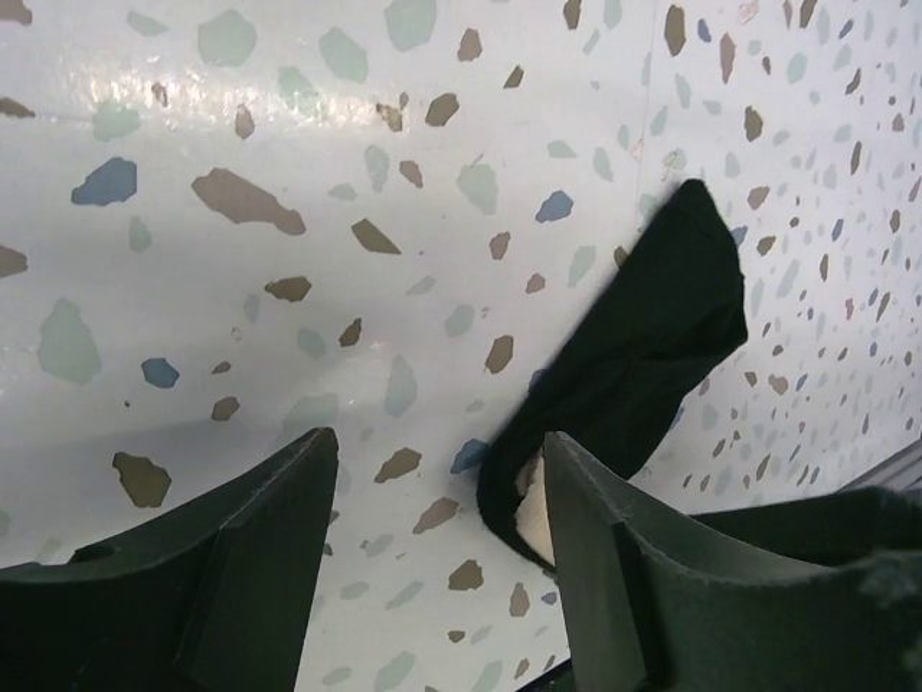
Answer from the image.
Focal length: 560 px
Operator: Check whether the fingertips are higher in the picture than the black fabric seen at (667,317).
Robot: no
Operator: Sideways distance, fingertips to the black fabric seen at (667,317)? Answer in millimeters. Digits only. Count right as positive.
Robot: +103
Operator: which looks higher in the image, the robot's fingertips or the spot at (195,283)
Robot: the spot at (195,283)
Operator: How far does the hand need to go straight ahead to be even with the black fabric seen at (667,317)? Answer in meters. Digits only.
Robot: 0.107
